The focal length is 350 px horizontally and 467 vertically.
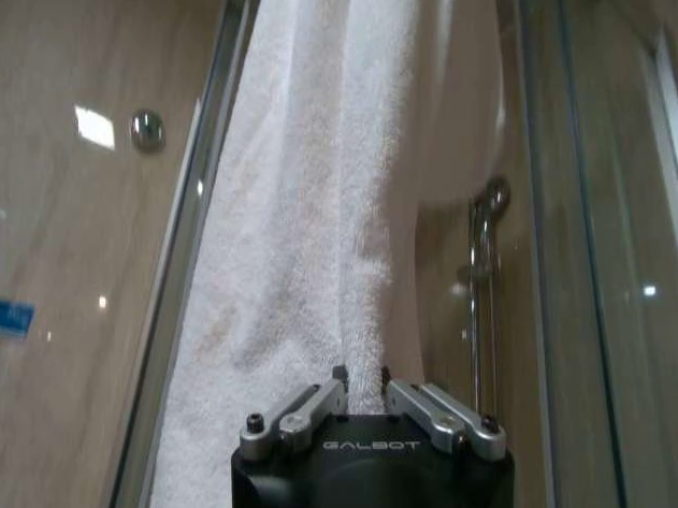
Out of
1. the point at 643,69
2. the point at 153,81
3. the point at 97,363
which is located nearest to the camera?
the point at 643,69

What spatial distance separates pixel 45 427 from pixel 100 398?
110 millimetres

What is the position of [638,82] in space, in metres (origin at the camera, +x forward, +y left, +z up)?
(0.715, -0.622, 0.267)

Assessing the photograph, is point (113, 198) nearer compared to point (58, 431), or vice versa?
point (58, 431)

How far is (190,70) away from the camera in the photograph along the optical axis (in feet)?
3.835

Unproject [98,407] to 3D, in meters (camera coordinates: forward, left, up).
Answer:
(0.858, 0.600, -0.288)

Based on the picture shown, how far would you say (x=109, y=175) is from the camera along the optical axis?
0.987 meters

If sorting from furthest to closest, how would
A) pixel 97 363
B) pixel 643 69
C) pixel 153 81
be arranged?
pixel 153 81 → pixel 97 363 → pixel 643 69

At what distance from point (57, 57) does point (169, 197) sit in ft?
1.347

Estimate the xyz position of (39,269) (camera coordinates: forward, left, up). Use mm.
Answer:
(869, 752, -29)

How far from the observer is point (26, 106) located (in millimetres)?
929

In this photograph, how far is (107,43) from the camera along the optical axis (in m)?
1.060

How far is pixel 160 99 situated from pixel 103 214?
0.328m

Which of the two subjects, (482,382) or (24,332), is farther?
(482,382)

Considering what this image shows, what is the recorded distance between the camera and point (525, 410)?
0.882 m

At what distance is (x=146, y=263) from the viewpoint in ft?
3.227

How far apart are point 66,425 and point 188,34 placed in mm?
954

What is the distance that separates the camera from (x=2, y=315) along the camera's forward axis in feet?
2.681

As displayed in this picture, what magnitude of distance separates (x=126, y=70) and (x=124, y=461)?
907 mm

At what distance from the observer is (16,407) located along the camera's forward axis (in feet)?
2.598

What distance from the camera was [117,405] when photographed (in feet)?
2.872

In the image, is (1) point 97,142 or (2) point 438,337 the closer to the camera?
(1) point 97,142

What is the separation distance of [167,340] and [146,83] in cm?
79.2
